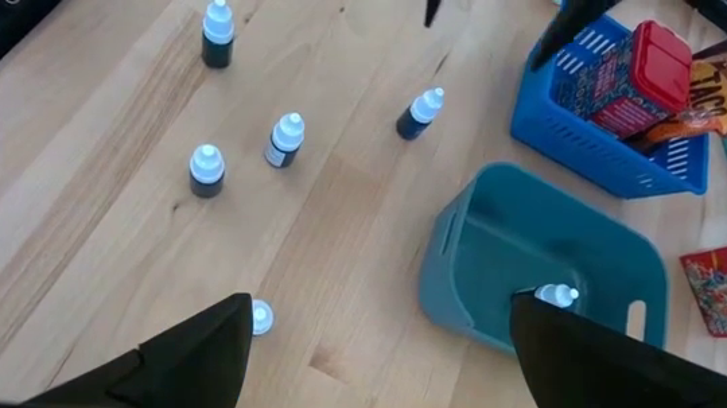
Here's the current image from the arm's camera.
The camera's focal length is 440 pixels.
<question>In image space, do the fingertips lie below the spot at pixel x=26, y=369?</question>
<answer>No.</answer>
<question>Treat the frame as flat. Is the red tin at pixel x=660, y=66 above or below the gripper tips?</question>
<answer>In the frame, the red tin at pixel x=660, y=66 is above the gripper tips.</answer>
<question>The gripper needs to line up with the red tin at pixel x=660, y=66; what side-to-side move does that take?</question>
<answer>Probably 208 mm right.</answer>
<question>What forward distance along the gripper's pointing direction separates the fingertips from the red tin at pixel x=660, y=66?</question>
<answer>228 mm along the approach axis.</answer>
